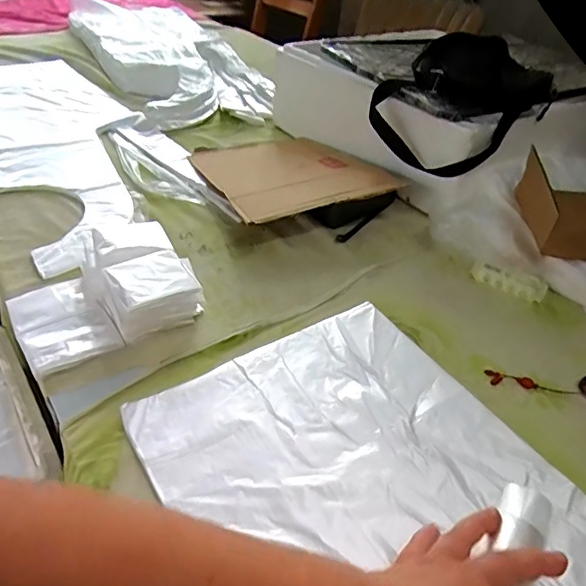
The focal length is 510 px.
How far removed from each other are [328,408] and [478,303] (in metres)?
0.265

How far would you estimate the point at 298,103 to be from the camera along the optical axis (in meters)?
0.964

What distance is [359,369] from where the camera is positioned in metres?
0.534

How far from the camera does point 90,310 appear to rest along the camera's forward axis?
0.581 metres

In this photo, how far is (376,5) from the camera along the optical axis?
1.619m

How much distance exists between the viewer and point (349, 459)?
0.452 metres

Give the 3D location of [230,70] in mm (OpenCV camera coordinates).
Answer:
(-154, -553, 1260)

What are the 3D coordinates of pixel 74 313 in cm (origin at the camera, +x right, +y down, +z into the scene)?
(-24.6, 2.3, 57.1)

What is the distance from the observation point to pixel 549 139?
2.640 feet

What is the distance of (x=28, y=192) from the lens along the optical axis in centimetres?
78.5

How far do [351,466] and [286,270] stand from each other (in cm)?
28.6

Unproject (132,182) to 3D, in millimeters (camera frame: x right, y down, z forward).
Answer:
(-264, -182, 834)

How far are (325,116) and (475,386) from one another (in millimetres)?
565

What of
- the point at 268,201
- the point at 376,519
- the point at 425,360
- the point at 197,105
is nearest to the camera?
the point at 376,519

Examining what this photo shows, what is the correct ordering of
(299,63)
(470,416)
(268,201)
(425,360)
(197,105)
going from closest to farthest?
(470,416) → (425,360) → (268,201) → (299,63) → (197,105)

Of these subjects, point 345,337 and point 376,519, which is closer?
point 376,519

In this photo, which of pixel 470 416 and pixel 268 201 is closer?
pixel 470 416

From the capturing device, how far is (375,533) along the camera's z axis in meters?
0.404

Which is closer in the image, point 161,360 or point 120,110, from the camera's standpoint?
point 161,360

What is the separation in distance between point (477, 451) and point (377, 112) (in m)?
0.520

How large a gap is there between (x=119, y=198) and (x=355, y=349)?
44.8 cm

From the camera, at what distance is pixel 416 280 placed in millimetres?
659

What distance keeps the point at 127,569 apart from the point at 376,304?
438 millimetres
